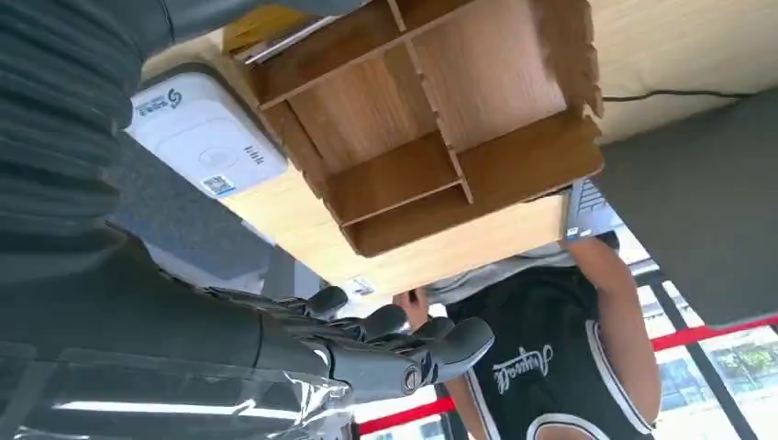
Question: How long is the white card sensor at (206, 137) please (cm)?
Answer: Around 12.2 cm.

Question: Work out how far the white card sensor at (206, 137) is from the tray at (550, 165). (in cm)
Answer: Around 26.1 cm.

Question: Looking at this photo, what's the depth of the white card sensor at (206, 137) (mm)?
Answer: Around 311 mm.

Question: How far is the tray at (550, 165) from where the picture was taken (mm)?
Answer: Around 278 mm.

